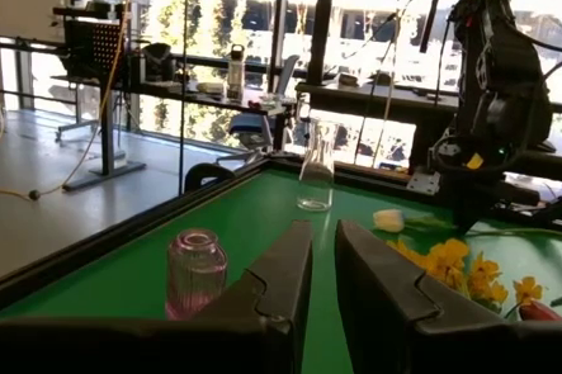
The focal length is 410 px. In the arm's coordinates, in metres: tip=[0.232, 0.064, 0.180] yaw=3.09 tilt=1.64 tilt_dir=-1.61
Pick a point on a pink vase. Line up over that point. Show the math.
Pink vase: at (197, 271)
Spot straight below the gripper: below the image
Error right in the image ≈ -0.068 m
Error up in the image ≈ 0.197 m
Image right, in the arm's axes = (cos(yaw), sin(yaw)) = (cos(3.09), sin(3.09)) = (-0.999, 0.052)
Image up, in the arm's axes = (-sin(yaw), cos(yaw)) = (-0.052, -0.999)
Move = error right × image right + error up × image up = -0.068 × (-0.999, 0.052) + 0.197 × (-0.052, -0.999) = (0.058, -0.200) m
New position = tip + move = (0.232, 0.064) + (0.058, -0.200) = (0.290, -0.136) m
Length of the move = √(0.058² + (-0.200)²) = 0.208 m
Already lined up (within 0.02 m)? 0.208 ≥ 0.02, so no
